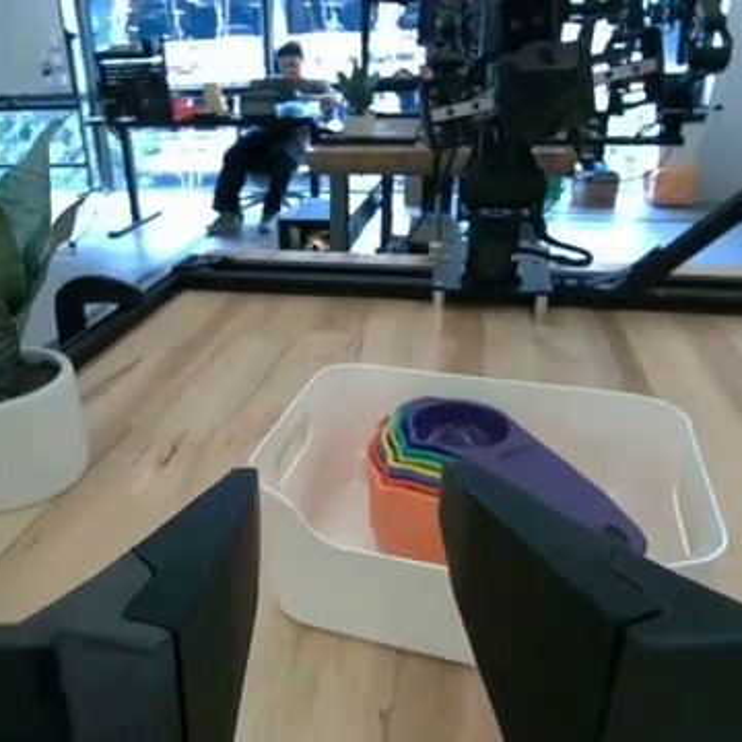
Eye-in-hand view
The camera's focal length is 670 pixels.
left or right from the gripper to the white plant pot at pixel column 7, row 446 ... left
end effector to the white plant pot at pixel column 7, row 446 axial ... 28 centimetres
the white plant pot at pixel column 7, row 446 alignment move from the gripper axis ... left by 18 centimetres; down by 12 centimetres
